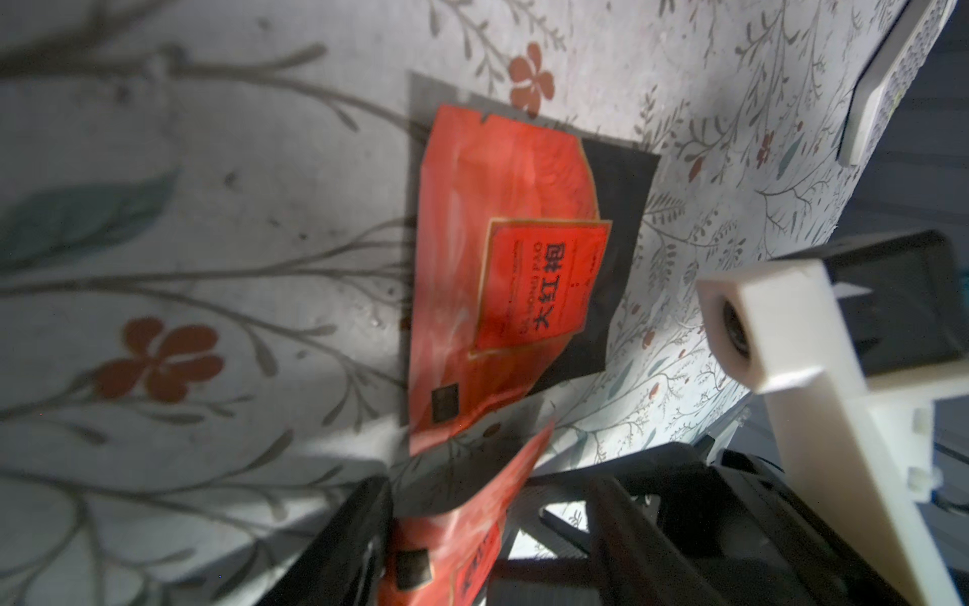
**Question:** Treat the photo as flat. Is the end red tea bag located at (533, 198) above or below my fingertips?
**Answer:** Above.

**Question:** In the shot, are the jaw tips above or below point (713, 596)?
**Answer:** Above.

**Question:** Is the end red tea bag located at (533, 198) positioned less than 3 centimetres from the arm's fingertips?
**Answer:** Nope.

